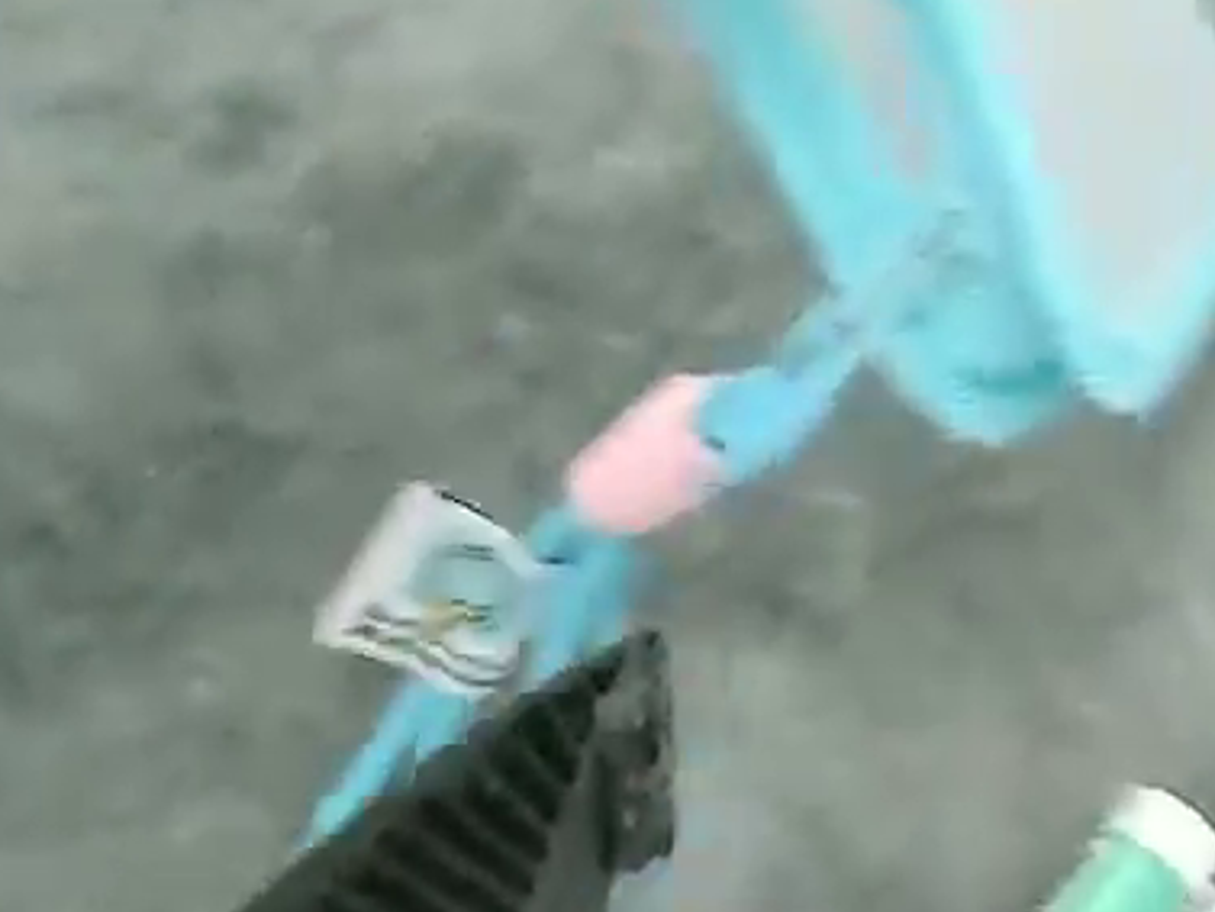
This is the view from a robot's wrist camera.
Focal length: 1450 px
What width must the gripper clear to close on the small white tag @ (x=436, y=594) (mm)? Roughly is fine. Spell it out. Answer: Thirty-one millimetres.
